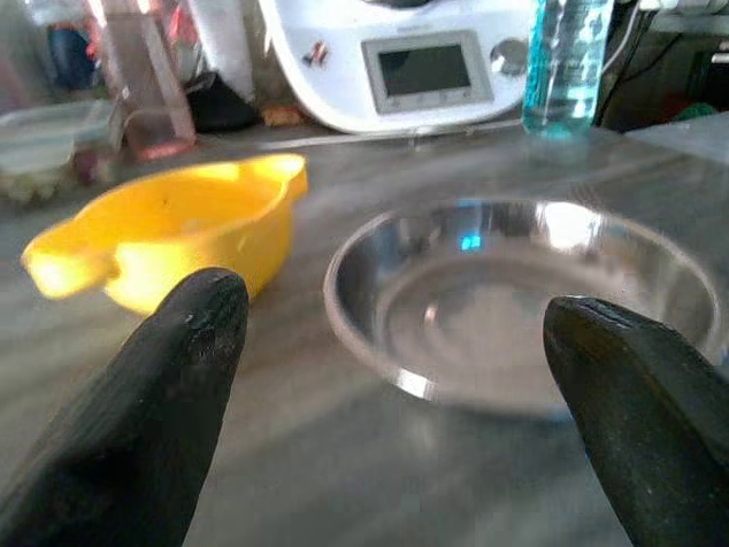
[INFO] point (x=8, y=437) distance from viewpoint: 183 mm
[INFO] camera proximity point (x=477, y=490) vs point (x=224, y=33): point (x=477, y=490)
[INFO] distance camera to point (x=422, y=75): 468 mm
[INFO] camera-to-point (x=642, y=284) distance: 212 mm
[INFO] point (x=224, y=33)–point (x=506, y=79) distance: 342 mm
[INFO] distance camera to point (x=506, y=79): 477 mm
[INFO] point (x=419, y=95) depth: 465 mm
